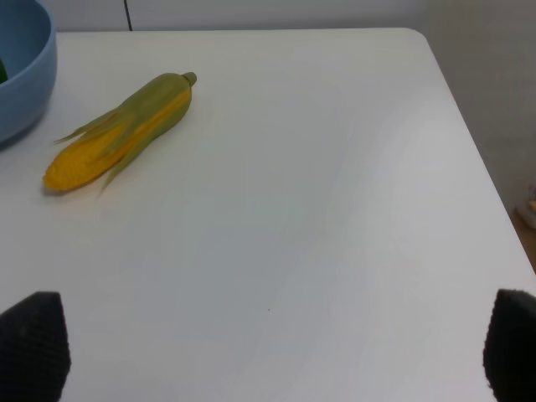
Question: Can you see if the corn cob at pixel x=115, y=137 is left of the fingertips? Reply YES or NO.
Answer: YES

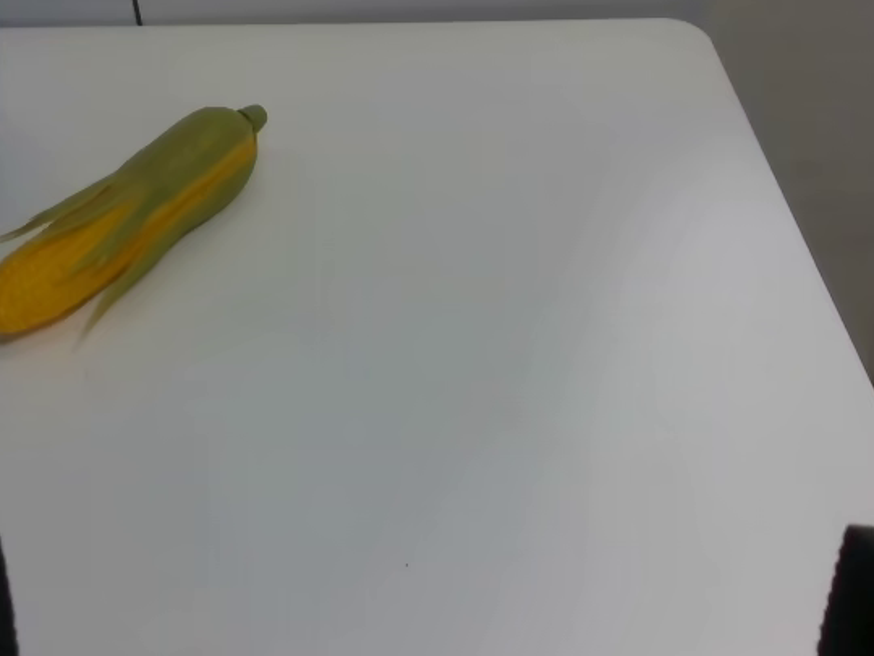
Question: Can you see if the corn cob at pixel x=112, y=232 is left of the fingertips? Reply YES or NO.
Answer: YES

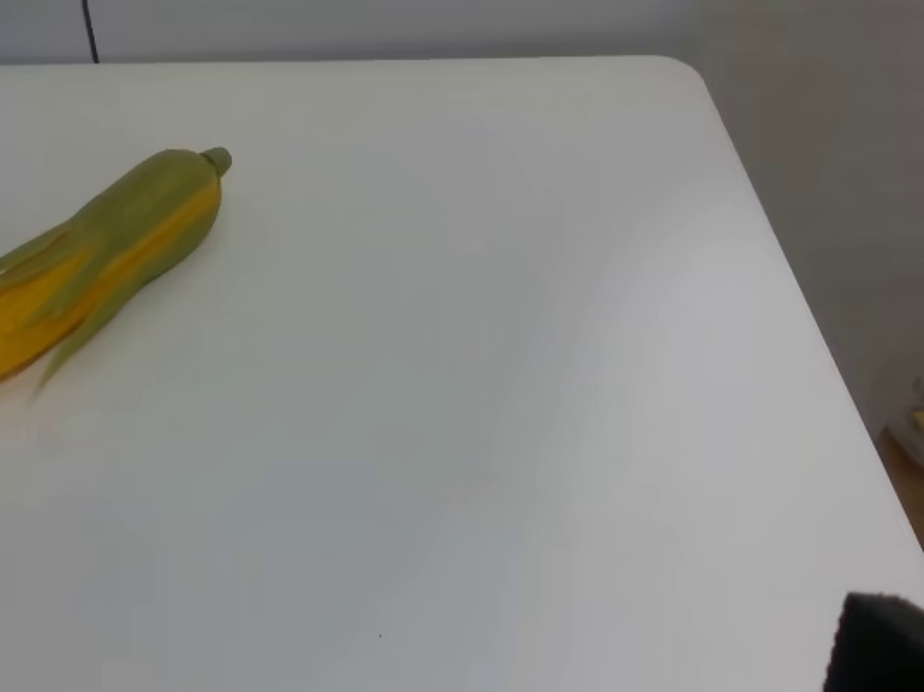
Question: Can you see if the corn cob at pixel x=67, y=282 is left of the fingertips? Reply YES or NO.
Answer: YES

